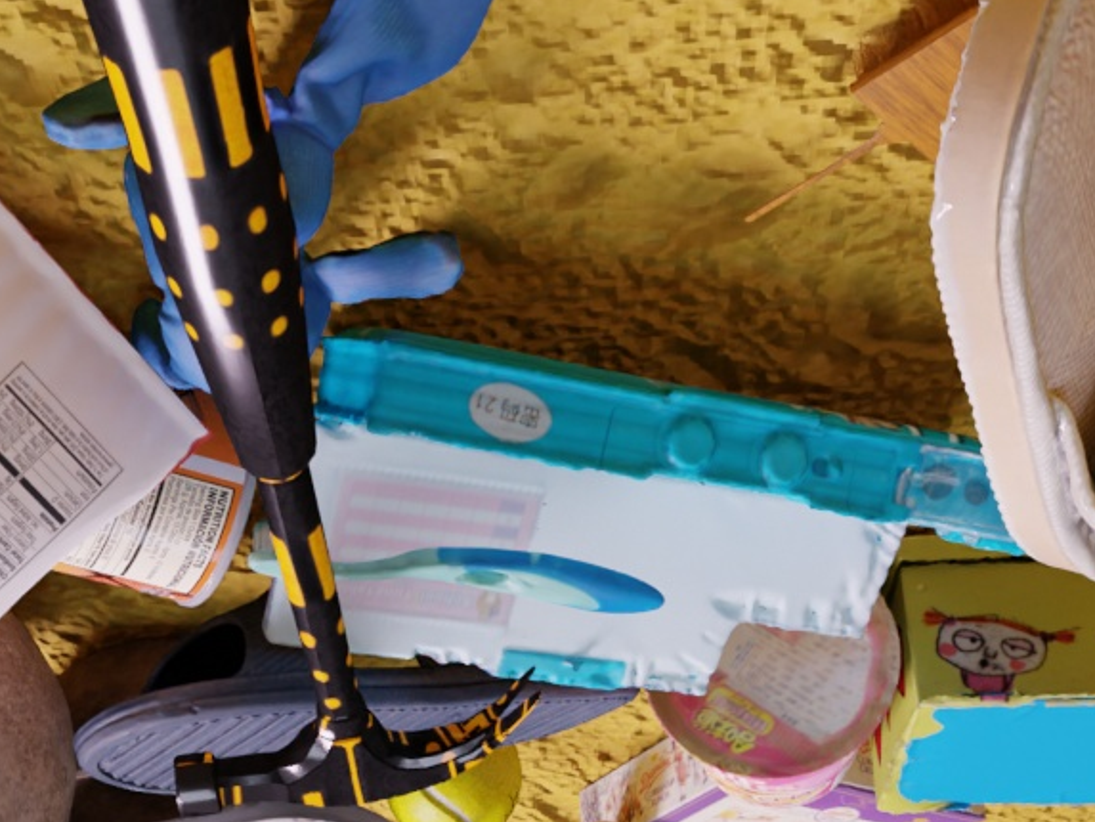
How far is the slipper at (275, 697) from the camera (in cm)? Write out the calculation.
Edges: (82, 772), (635, 694)
Actual span across the line of sight ≈ 22.4 cm
Span in the image = sqrt((635 - 82)^2 + (772 - 694)^2) = 558 px
Focal length ≈ 1750 px
Depth = focal length * actual span / span in the image = 1750 * 22.4 / 558 = 70.3 cm
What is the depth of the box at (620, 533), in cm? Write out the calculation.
Edges: (317, 432), (1013, 548)
Actual span across the line of sight ≈ 23.7 cm
Span in the image = sqrt((1013 - 317)^2 + (548 - 432)^2) = 706 px
Depth = focal length * actual span / span in the image = 1750 * 23.7 / 706 = 58.7 cm
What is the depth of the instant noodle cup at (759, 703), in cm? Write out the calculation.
Edges: (648, 696), (893, 696)
Actual span across the line of sight ≈ 10.1 cm
Span in the image = 893 - 648 = 245 px
Depth = focal length * actual span / span in the image = 1750 * 10.1 / 245 = 72.1 cm
